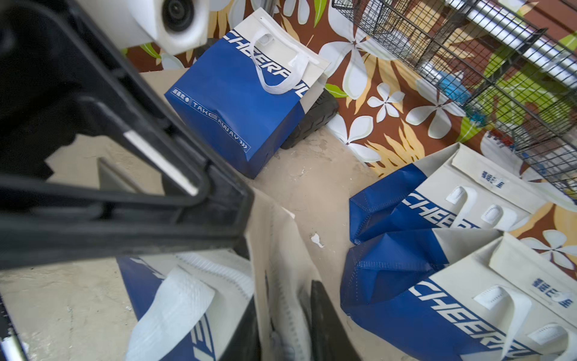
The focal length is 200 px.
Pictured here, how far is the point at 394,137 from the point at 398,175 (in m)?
0.250

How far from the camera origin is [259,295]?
7.0 cm

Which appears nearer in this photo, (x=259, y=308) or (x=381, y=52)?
(x=259, y=308)

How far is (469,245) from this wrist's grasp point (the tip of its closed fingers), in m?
0.249

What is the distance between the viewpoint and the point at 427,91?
50.5 centimetres

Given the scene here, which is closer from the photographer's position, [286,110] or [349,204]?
[286,110]

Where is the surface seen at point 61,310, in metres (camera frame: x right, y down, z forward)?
(-0.270, 0.146, 0.241)

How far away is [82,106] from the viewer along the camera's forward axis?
0.062m

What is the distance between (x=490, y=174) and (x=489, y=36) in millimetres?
282

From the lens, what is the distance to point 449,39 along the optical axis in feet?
1.450

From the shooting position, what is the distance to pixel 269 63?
39.4 centimetres

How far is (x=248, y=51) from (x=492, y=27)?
46.2 centimetres

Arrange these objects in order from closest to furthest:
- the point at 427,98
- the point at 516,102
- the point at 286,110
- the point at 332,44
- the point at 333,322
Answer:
the point at 333,322 < the point at 286,110 < the point at 516,102 < the point at 427,98 < the point at 332,44

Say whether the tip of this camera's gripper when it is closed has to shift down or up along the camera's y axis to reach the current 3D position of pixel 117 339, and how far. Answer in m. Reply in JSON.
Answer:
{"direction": "down", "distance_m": 0.130}

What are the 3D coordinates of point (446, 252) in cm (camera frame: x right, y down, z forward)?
(20.6, 8.8, 26.2)

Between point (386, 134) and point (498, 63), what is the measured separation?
0.254 meters

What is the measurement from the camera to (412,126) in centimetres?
55.6

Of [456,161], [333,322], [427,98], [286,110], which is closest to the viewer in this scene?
[333,322]

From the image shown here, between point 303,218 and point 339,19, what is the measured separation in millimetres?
527

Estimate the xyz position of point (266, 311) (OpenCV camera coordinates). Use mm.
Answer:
(-8, 45, 74)

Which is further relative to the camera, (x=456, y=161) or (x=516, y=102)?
(x=516, y=102)

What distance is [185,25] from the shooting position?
0.106 metres

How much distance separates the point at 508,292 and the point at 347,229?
0.908 ft

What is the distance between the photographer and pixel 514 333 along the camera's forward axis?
21.3 centimetres

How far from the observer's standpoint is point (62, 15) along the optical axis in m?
0.049

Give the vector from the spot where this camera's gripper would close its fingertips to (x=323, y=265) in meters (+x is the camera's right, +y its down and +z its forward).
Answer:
(0.071, 0.108, 0.305)

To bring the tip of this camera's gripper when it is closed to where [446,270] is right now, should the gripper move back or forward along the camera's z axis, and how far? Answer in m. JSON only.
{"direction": "forward", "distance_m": 0.132}
